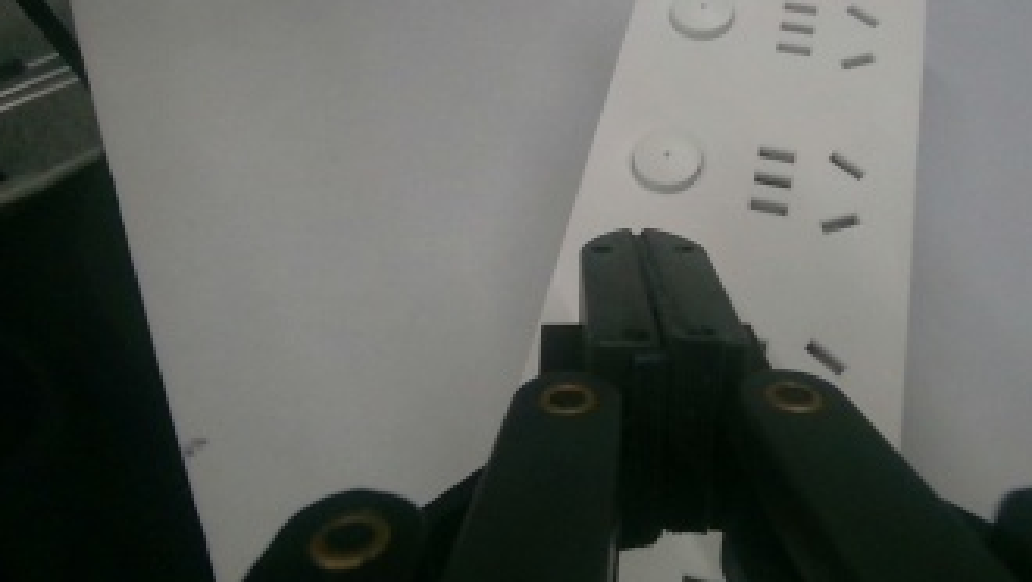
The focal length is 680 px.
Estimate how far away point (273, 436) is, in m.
0.156
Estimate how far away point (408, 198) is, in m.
0.182
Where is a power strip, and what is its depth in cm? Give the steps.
Pixel: (777, 104)
Endpoints: (605, 110), (910, 203)
Apparent span = √((910 − 605)² + (203 − 110)²) = 319 px
True span ≈ 6.6 cm
Depth = focal length × true span / apparent span = 680 × 6.6 / 319 = 14.1 cm
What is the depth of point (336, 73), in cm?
20.3
